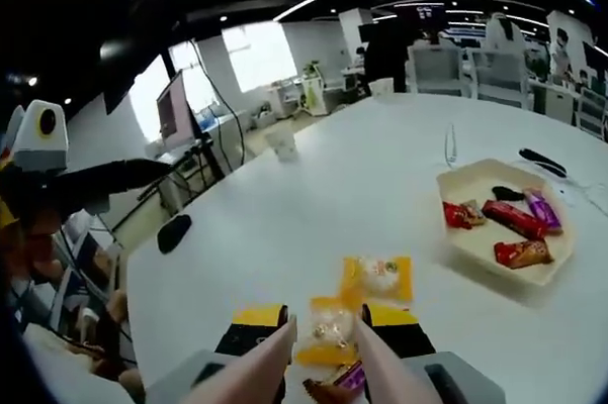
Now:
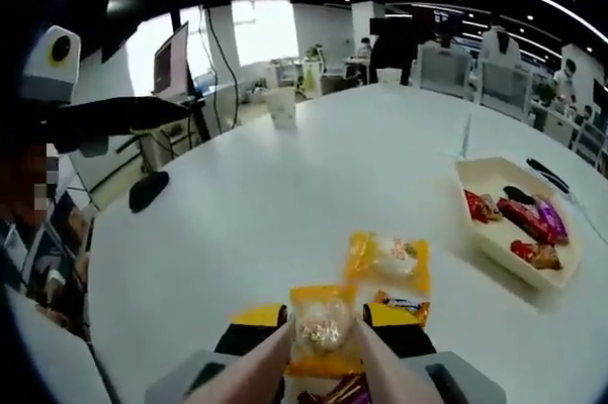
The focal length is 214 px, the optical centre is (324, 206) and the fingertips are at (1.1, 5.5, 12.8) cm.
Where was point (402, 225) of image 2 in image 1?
[390, 242]
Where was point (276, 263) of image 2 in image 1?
[286, 286]
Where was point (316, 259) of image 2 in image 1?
[316, 280]
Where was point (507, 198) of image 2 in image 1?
[494, 199]
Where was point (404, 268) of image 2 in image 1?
[386, 283]
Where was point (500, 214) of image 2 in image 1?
[484, 218]
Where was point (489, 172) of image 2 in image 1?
[475, 176]
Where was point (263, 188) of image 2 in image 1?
[272, 222]
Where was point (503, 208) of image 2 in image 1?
[487, 211]
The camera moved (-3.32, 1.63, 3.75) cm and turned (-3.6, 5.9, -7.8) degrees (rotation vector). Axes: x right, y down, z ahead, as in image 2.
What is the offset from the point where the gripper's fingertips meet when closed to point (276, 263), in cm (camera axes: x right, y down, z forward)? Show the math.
Match in image 1: (286, 286)
Lens distortion: too large to triangulate
Depth ≈ 18.1 cm
Right of the camera ≈ -4.2 cm
Down from the camera ≈ 5.0 cm
From the fingertips = (right, down, depth) - fingertips = (-4.2, 5.0, 18.1) - (1.1, 5.5, 12.8) = (-5.3, -0.5, 5.3) cm
If I closed now, would that point be between the fingertips? no
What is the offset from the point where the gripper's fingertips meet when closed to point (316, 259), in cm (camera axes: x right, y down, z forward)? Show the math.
Match in image 1: (316, 280)
Lens distortion: small
Corrected for the turn = (316, 280) rotated by (3.6, -5.9, 7.8) degrees = (285, 263)
Shift in x = 285 - 316 = -31 px
Pixels from centre = 285 - 324 = -39 px
Depth = (focal length * move right - pixels from centre * move ahead) / shift = (214 * (-3.32) - (-39) * 3.75) / (-31) = (-710.48 - (-146.25)) / (-31) = -564.23 / (-31) = 18.2 cm
Right of the camera ≈ -0.8 cm
Down from the camera ≈ 4.6 cm
From the fingertips = (right, down, depth) - fingertips = (-0.8, 4.6, 18.2) - (1.1, 5.5, 12.8) = (-1.9, -0.9, 5.4) cm
If I closed now, would that point be between the fingertips? no
